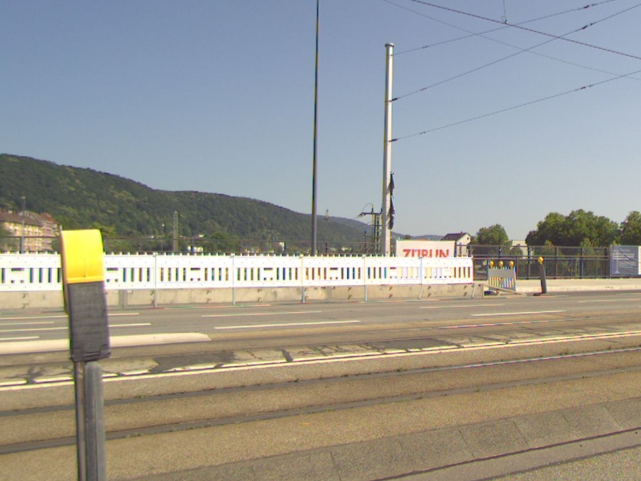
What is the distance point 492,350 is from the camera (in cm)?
748

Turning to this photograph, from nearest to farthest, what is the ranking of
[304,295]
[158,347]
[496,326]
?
[158,347] → [496,326] → [304,295]

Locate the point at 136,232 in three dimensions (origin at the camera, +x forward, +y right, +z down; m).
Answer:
(26.50, -7.17, -0.29)

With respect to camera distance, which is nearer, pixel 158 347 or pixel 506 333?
pixel 158 347

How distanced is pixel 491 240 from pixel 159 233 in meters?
16.7

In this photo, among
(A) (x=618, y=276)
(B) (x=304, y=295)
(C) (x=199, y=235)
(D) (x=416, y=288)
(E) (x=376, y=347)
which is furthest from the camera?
(A) (x=618, y=276)

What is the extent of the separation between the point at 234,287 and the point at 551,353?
1318 cm

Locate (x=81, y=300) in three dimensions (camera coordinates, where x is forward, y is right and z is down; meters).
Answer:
(17.76, -6.19, 1.52)

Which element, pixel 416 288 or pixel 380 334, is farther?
pixel 416 288

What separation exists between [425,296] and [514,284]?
8.62 m

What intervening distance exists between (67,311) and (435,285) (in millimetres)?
11568

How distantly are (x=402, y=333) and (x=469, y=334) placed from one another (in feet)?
3.46

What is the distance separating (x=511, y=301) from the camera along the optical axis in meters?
17.6

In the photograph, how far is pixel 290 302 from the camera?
18.2 metres

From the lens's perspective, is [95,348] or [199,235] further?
[199,235]

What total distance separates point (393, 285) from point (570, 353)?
1399cm

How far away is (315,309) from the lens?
612 inches

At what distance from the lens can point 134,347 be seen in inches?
333

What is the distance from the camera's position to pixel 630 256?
36253 millimetres

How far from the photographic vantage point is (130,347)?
840cm

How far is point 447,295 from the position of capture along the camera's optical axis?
20609mm

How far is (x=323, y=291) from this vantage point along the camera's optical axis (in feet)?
66.9

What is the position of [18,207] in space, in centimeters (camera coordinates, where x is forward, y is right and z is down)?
(2040, -885, -93)
